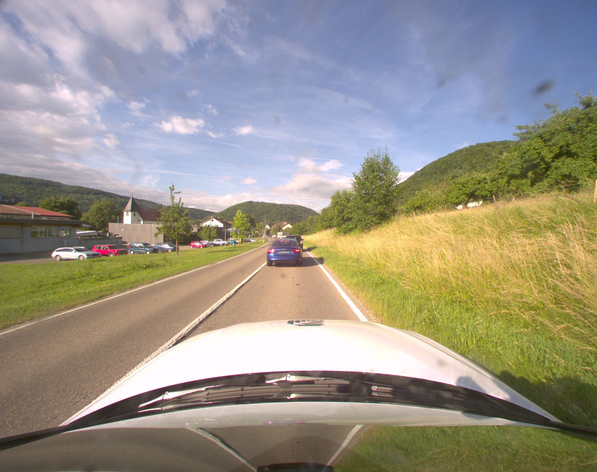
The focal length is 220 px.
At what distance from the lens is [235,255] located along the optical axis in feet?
61.5

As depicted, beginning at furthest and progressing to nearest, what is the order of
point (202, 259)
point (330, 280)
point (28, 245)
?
point (28, 245) > point (202, 259) > point (330, 280)

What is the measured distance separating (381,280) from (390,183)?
15.8m

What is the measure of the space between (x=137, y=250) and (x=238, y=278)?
113ft

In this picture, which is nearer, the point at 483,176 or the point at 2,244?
the point at 483,176

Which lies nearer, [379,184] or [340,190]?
[379,184]

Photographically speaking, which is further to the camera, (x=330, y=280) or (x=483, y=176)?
(x=483, y=176)

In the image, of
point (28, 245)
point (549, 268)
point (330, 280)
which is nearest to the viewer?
point (549, 268)

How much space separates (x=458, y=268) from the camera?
5.10 meters

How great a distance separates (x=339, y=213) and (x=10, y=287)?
25276 mm

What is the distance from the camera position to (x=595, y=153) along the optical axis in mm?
13789

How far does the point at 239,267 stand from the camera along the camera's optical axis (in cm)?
1090

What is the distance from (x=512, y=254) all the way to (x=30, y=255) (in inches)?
1880

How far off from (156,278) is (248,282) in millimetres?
3567

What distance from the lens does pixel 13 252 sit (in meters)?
30.3

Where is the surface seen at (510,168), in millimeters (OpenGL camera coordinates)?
(15750, 4957, -16909)

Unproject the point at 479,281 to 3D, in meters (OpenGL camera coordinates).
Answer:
(3.42, -0.89, -4.33)

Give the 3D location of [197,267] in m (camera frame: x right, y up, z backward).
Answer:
(-5.23, -1.64, -11.12)

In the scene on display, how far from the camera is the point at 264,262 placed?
12.9 m

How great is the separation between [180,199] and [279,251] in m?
17.6

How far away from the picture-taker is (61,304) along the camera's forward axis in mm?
5090

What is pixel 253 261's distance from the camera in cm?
1376

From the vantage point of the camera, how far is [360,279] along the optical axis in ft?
22.1
